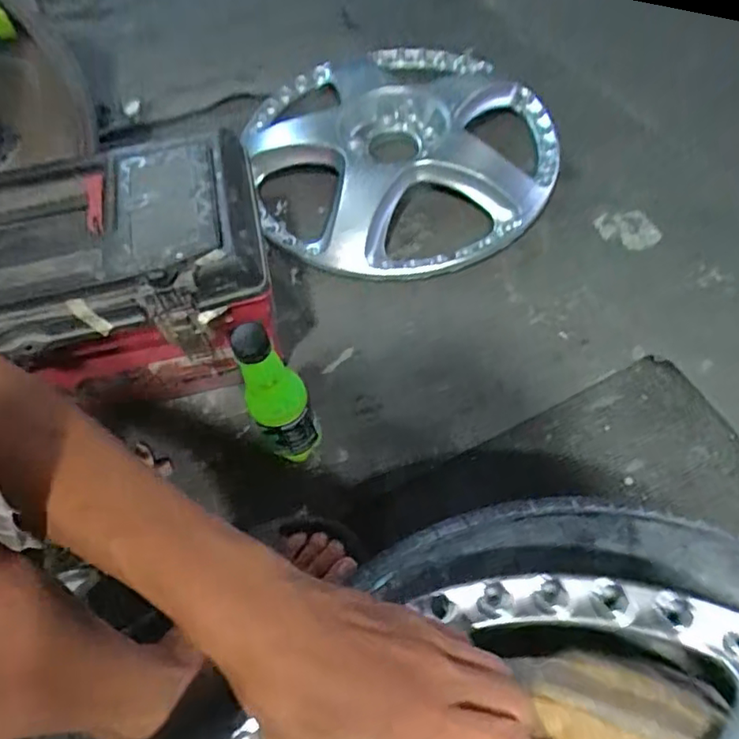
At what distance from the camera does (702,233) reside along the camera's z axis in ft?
2.404

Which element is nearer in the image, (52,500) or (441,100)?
(52,500)

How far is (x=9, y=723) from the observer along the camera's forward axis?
0.862ft

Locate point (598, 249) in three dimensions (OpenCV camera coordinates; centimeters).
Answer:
(28.2, -14.7, 72.0)

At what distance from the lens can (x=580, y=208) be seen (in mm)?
765

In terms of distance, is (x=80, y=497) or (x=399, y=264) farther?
(x=399, y=264)

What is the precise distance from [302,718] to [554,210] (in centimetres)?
68.2

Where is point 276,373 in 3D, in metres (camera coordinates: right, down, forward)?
(-0.078, 0.004, 0.492)

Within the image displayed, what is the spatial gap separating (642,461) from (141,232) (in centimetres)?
53.2

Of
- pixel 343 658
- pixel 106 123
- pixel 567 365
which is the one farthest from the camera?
pixel 106 123

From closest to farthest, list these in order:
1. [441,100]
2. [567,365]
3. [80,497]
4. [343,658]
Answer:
[343,658] < [80,497] < [567,365] < [441,100]

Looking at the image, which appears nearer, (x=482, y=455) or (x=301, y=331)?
(x=482, y=455)

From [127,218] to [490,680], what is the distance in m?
0.481

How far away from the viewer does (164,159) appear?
580mm

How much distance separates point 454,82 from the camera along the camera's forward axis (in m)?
0.835

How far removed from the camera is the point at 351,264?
0.727m

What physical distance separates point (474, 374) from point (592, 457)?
15.1 centimetres

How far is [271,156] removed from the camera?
809 mm

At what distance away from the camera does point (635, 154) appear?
0.828 m

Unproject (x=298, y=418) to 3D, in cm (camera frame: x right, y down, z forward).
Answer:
(-6.6, 4.6, 54.3)

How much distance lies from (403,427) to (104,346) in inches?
12.30

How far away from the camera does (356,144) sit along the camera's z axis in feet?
2.810

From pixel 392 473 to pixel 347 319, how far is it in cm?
20.0
